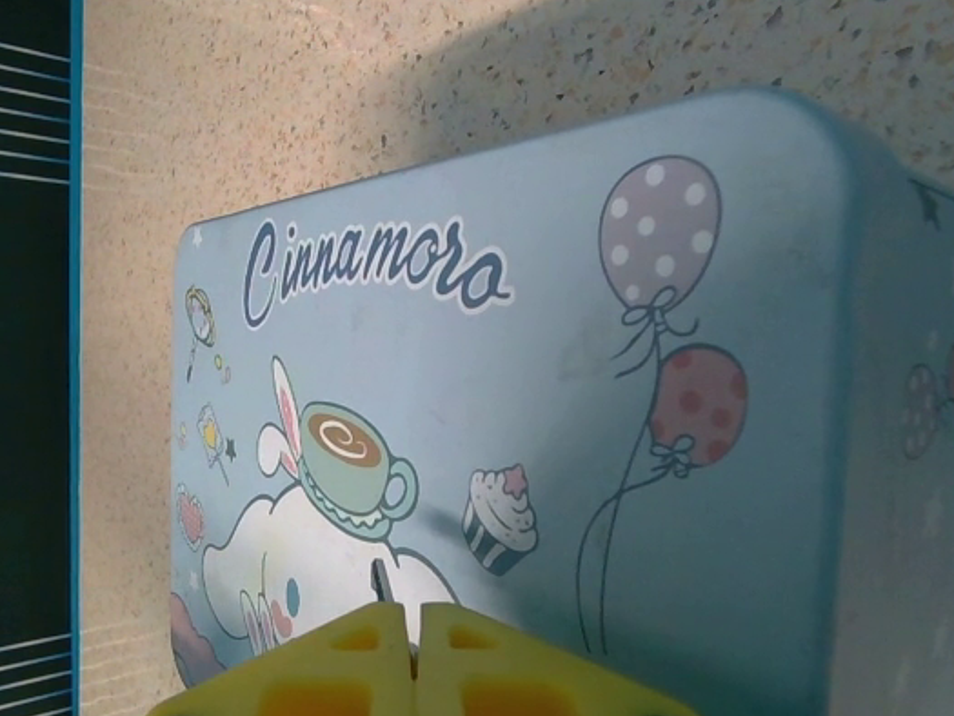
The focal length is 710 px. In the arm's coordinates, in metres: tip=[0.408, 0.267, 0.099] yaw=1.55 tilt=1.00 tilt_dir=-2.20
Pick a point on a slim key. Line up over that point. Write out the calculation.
Slim key: pixel (380, 584)
Spot straight below the gripper: (483, 622)
Gap right in the picture ≈ -0.024 m
Gap up in the picture ≈ 0.002 m
Picture right, in the arm's axes = (cos(yaw), sin(yaw)) = (cos(1.55), sin(1.55)) = (0.021, 1.000)
Picture up, in the arm's axes = (-sin(yaw), cos(yaw)) = (-1.000, 0.021)
Move = gap right * picture right + gap up * picture up = -0.024 * (0.021, 1.000) + 0.002 * (-1.000, 0.021) = (-0.003, -0.024) m
New position = tip + move = (0.408, 0.267) + (-0.003, -0.024) = (0.405, 0.243) m
Length of the move = sqrt((-0.003)^2 + (-0.024)^2) = 0.024 m
Lined up before moving (within 0.02 m)? 0.024 >= 0.02, so no
